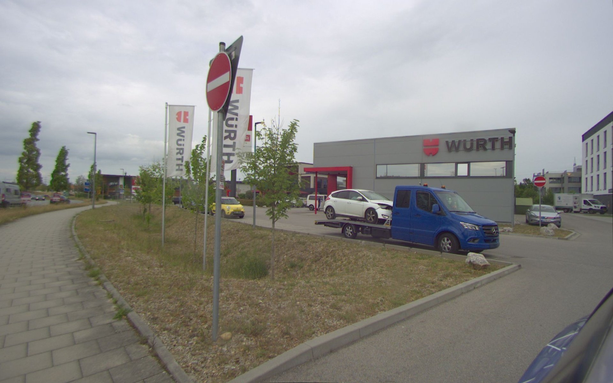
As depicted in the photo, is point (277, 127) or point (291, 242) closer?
point (277, 127)

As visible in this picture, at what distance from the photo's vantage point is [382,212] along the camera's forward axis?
12.6 m

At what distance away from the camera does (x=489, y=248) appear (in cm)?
1009

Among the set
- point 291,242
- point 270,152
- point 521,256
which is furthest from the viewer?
point 291,242

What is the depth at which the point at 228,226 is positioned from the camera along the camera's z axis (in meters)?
19.9

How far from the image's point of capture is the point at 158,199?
2055 cm

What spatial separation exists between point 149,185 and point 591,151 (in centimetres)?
7551

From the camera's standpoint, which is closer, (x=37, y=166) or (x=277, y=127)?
(x=277, y=127)

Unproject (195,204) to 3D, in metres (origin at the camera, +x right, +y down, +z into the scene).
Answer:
(-5.22, 0.79, 15.42)

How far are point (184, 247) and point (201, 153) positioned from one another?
6.29 meters

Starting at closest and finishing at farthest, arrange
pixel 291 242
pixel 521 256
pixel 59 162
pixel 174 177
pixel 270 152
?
pixel 270 152 → pixel 521 256 → pixel 291 242 → pixel 174 177 → pixel 59 162

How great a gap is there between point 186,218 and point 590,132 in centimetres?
7259

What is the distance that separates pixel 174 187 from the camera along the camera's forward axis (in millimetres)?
21455

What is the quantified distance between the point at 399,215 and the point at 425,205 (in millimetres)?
1124

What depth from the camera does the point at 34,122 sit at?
85.1 feet

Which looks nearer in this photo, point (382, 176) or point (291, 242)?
point (291, 242)

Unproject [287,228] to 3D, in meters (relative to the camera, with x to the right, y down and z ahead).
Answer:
(-0.83, 2.20, 17.70)

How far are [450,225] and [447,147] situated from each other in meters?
16.4

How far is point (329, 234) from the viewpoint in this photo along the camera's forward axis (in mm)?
15392

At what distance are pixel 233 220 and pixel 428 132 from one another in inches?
652

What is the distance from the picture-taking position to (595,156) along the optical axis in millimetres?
56476

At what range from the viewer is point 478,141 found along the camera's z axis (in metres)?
23.4

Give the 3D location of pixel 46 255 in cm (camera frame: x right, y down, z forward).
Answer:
(-570, 146, 705)
